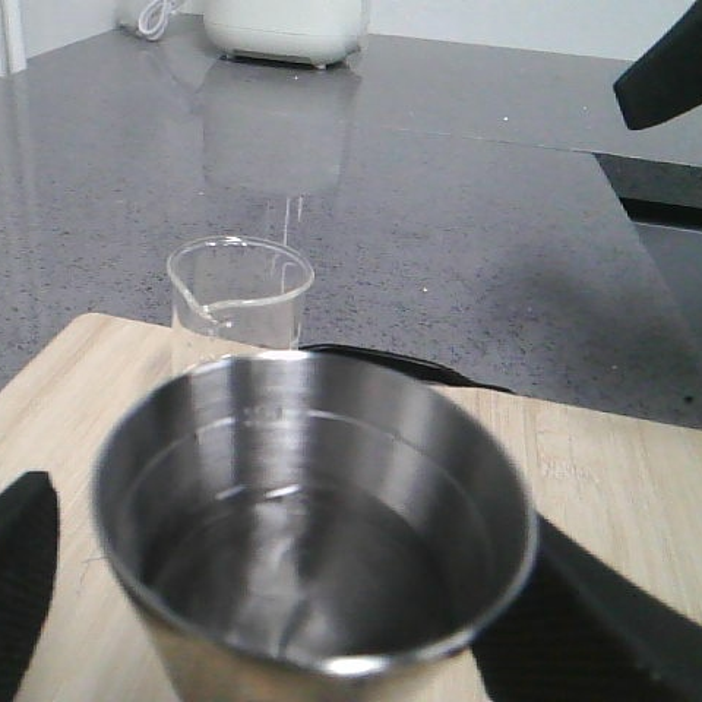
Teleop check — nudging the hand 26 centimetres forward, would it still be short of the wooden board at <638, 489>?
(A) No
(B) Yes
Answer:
(A) No
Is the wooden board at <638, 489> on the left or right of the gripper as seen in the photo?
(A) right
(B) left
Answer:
(A) right
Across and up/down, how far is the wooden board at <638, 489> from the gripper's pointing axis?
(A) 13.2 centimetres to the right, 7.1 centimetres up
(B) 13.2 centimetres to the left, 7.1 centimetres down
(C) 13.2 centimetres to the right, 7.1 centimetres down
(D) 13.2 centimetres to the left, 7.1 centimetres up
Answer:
(C) 13.2 centimetres to the right, 7.1 centimetres down
